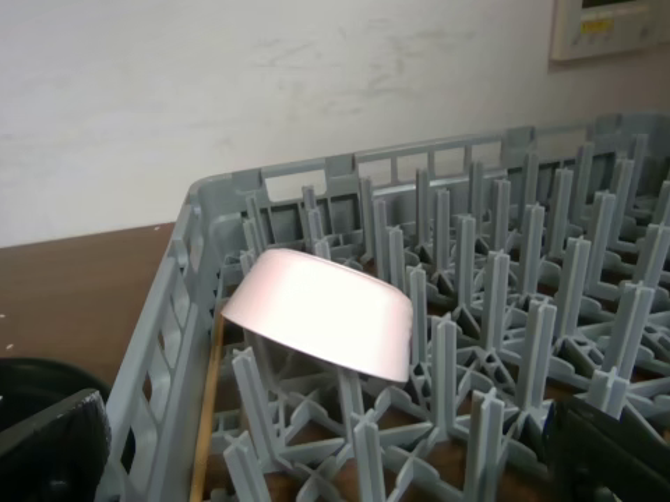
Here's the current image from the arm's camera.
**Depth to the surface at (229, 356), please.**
around 13.7 inches

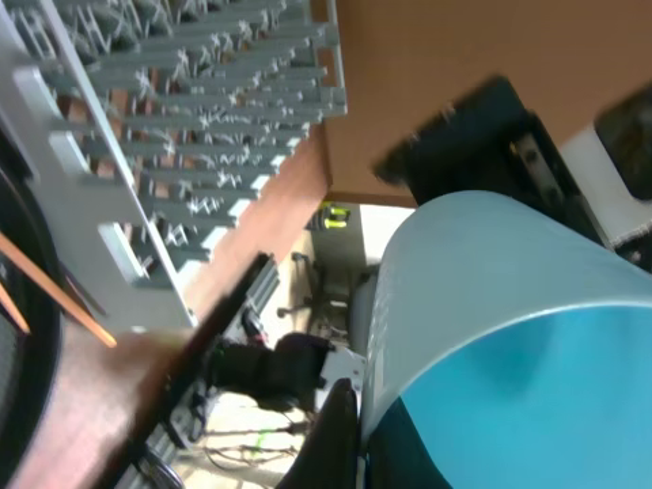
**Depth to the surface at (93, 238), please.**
around 13.7 inches

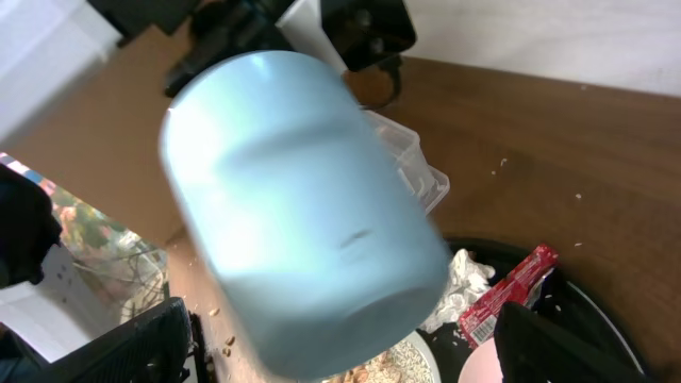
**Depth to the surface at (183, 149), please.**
around 4.2 inches

